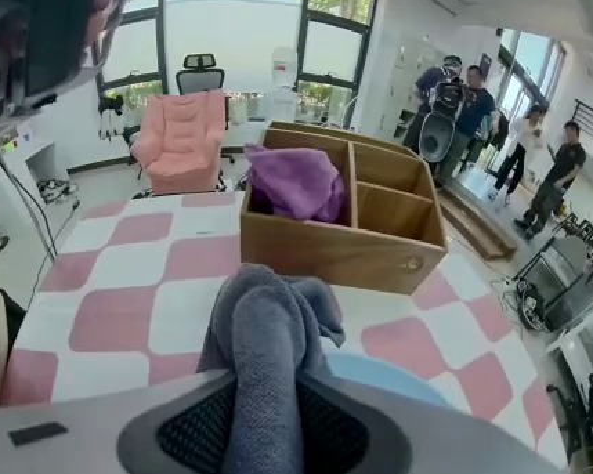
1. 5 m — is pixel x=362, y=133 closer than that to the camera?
Yes
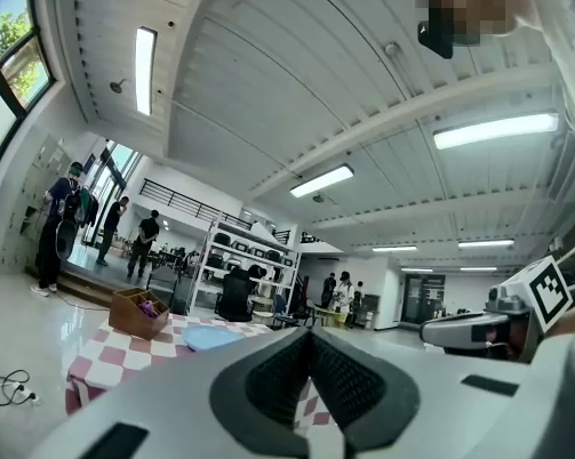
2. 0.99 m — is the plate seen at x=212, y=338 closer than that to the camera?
Yes
